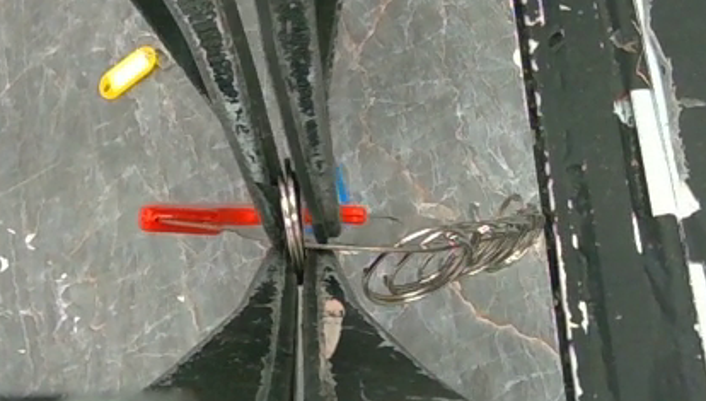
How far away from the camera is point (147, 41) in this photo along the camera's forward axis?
1.658 feet

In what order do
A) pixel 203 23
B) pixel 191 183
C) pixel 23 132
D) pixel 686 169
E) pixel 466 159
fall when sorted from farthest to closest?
1. pixel 23 132
2. pixel 191 183
3. pixel 466 159
4. pixel 686 169
5. pixel 203 23

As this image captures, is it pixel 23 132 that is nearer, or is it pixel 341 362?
pixel 341 362

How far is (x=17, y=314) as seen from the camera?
1.540 ft

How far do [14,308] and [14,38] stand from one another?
21.2 cm

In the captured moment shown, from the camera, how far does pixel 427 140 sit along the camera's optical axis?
42.3cm

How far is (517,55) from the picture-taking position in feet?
1.388

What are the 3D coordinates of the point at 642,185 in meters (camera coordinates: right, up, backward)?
(0.147, 0.008, -0.385)

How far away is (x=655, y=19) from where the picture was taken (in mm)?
404

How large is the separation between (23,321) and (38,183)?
0.095 meters

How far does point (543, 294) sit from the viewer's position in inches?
15.02

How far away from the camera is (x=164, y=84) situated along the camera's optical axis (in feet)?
1.610

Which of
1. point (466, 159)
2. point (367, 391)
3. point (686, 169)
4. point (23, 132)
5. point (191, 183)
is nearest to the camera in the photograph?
point (367, 391)

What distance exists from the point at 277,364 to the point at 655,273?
31.9cm

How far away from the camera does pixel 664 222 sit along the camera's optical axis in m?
0.374

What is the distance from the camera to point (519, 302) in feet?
1.259

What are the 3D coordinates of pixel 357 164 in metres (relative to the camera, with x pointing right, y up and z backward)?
(0.002, 0.021, -0.432)

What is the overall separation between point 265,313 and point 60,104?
45.7 cm

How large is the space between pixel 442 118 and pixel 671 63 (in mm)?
123

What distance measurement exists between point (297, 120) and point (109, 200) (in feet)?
1.264

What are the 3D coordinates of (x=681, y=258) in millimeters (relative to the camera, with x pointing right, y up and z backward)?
(158, -28, -367)

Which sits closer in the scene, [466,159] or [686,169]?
[686,169]

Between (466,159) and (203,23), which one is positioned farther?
(466,159)
